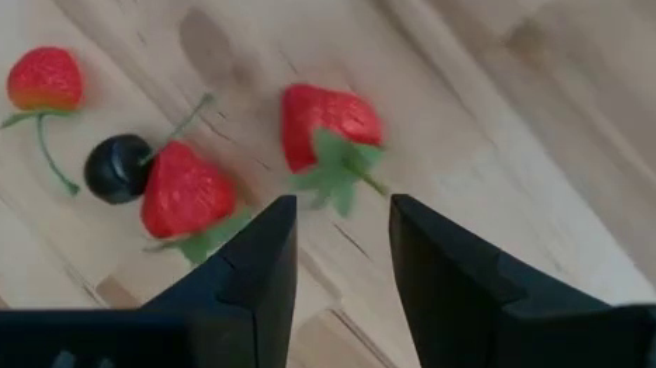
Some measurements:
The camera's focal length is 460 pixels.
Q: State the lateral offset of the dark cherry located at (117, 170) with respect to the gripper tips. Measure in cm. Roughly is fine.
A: Just about 8 centimetres to the left.
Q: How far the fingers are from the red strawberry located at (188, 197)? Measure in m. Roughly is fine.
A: Approximately 0.06 metres.
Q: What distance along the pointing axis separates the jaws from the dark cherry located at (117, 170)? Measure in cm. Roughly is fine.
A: The dark cherry located at (117, 170) is 5 centimetres ahead.
